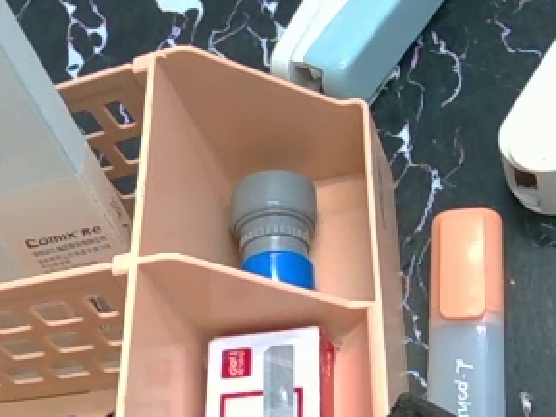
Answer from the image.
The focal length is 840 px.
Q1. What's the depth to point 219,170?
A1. approximately 327 mm

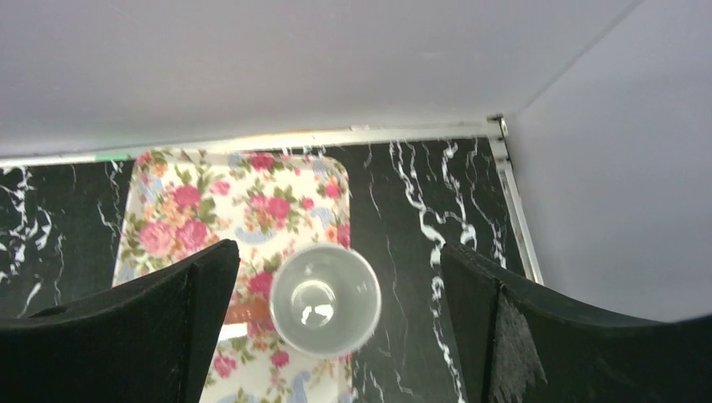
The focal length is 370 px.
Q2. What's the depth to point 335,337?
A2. approximately 299 mm

